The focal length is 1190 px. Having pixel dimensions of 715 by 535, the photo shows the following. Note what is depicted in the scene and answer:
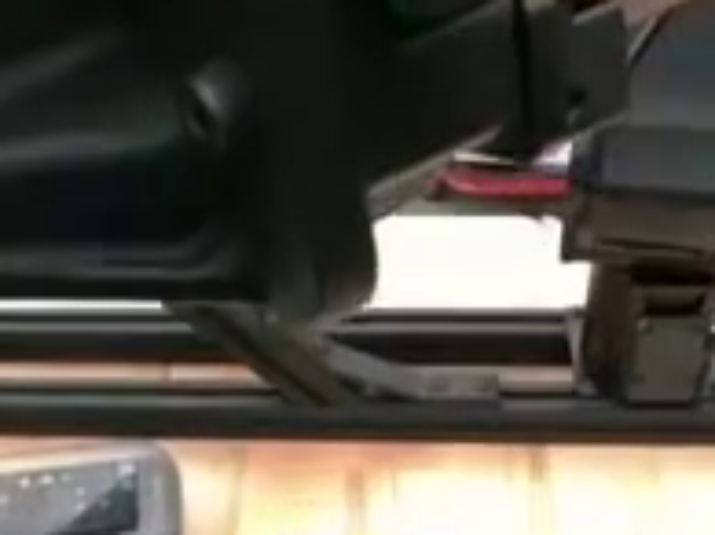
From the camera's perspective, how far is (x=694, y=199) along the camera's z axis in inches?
17.62

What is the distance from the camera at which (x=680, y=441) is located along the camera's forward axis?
52.0cm

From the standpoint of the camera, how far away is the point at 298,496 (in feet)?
1.634

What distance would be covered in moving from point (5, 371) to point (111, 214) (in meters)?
0.501

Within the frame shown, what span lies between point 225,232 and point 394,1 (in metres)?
0.017

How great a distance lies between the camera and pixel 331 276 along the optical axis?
76 mm

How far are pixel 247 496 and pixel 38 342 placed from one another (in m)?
0.138

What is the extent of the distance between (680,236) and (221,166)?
0.410 meters

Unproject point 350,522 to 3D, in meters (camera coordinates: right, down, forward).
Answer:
(-0.004, 0.106, 0.485)

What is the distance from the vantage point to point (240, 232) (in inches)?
2.93

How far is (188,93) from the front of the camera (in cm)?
7.2

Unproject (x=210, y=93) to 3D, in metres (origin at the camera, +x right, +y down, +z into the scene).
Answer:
(-0.009, -0.010, 0.070)

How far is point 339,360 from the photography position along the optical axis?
0.520 meters

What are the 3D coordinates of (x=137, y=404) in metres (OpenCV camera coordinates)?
(-0.100, 0.062, 0.524)

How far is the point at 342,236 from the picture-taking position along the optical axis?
0.248 ft

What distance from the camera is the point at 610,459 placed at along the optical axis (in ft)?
1.694

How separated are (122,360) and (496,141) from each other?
0.495 m
